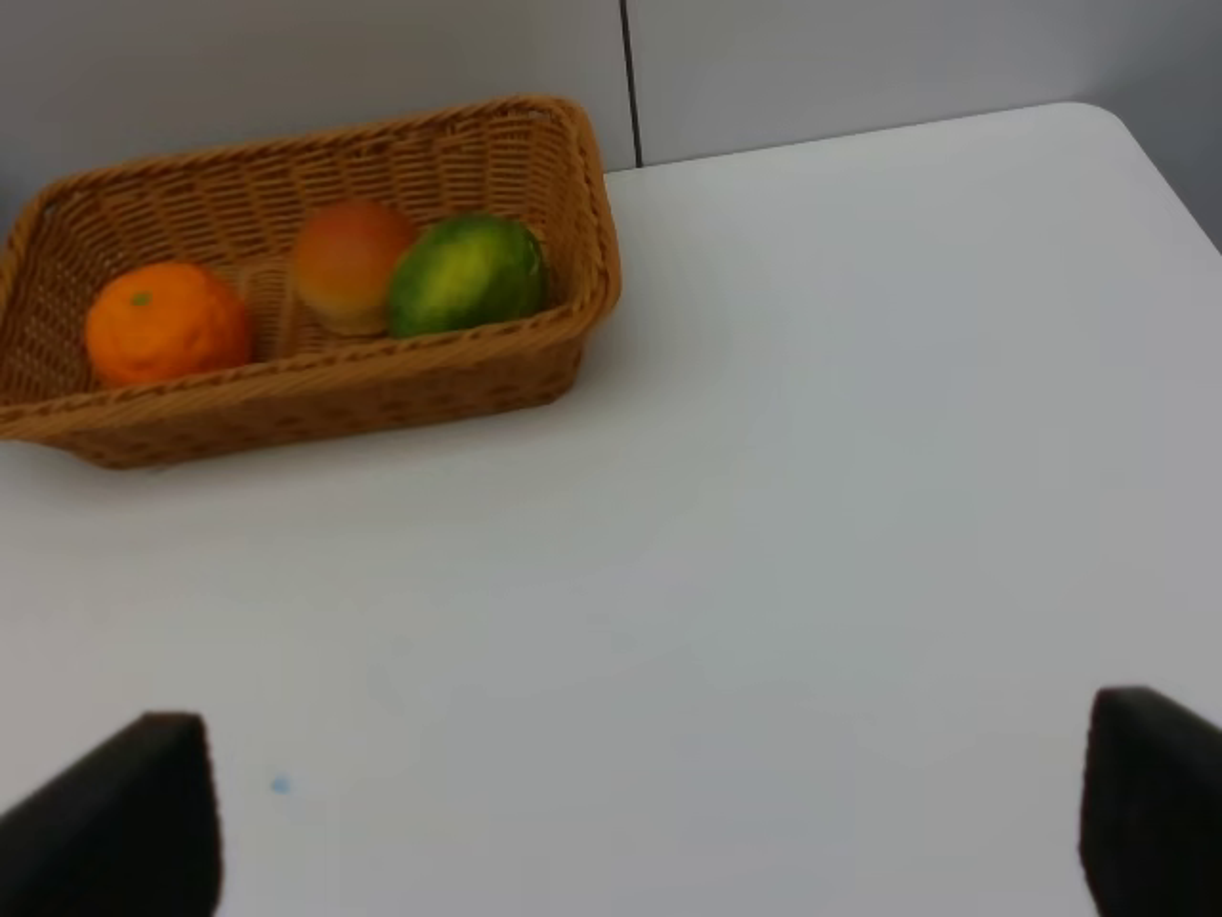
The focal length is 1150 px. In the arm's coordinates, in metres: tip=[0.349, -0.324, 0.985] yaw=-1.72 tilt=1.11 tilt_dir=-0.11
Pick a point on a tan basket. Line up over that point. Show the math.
Tan basket: pixel (306, 392)
Spot straight below the gripper: below the image
Gap right in the image ~ -0.148 m
Gap up in the image ~ 0.282 m
Image right, in the arm's axes = (cos(yaw), sin(yaw)) = (cos(-1.72), sin(-1.72)) = (-0.149, -0.989)
Image up, in the arm's axes = (-sin(yaw), cos(yaw)) = (0.989, -0.149)
Move = gap right * image right + gap up * image up = -0.148 * (-0.149, -0.989) + 0.282 * (0.989, -0.149) = (0.301, 0.104) m
Goal = tip + move = (0.349, -0.324) + (0.301, 0.104) = (0.650, -0.220) m
Distance to move = sqrt(0.301**2 + 0.104**2) = 0.318 m
Already lined up (within 0.02 m)? 0.318 >= 0.02, so no
